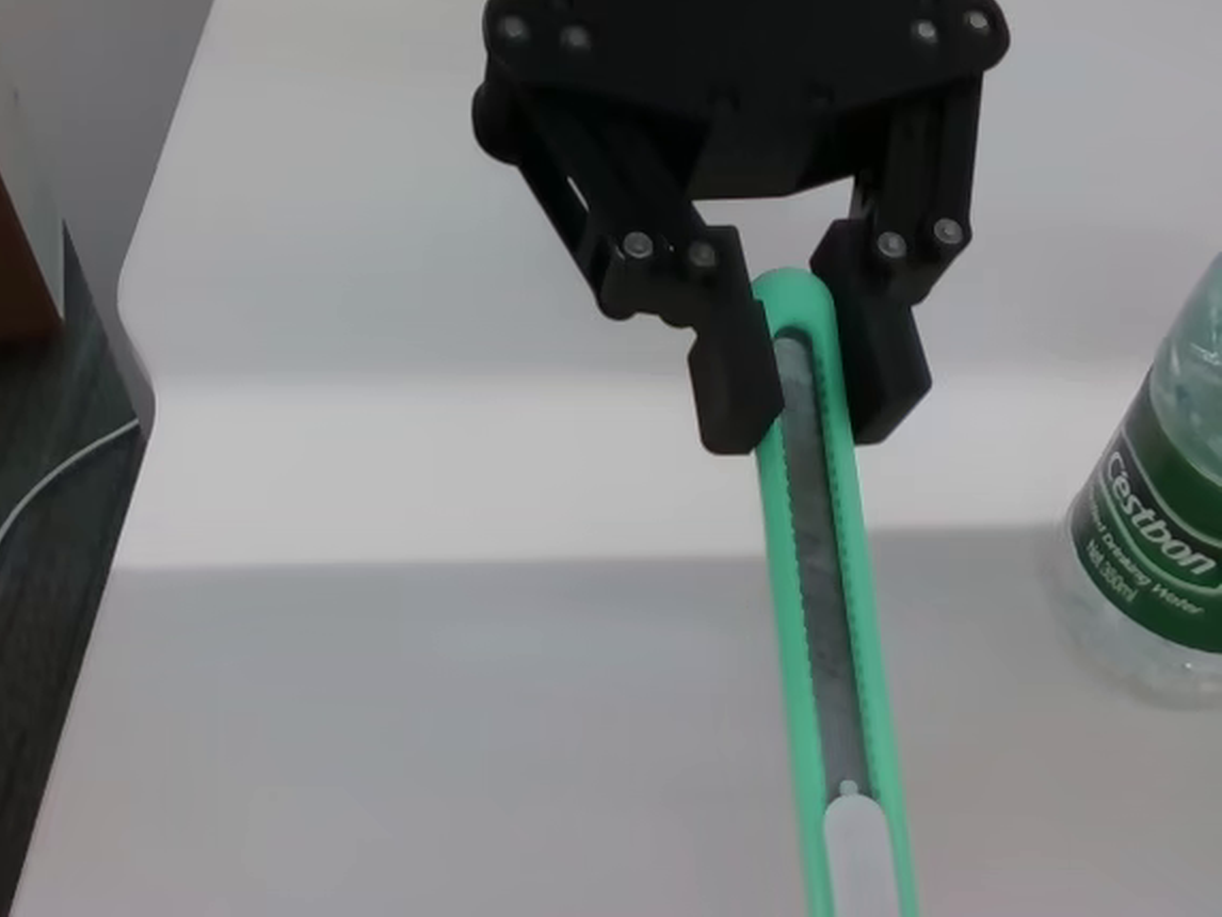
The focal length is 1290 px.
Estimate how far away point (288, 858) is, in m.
0.299
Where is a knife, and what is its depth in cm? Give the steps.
Pixel: (817, 598)
Endpoints: (772, 601), (874, 589)
Apparent size = √((874 − 772)² + (601 − 589)²) = 103 px
True size ≈ 1.5 cm
Depth = focal length × true size / apparent size = 1290 × 1.5 / 103 = 18.8 cm
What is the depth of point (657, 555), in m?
0.355
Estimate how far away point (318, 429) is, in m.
0.380
